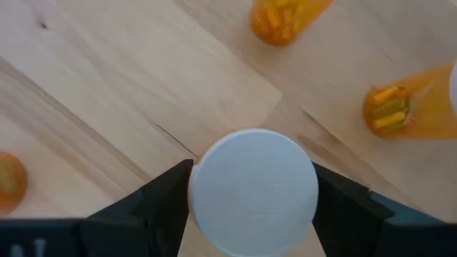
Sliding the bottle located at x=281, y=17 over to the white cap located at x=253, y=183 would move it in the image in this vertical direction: down.
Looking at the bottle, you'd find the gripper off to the left in this shot.
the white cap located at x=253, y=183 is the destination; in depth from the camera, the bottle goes closer
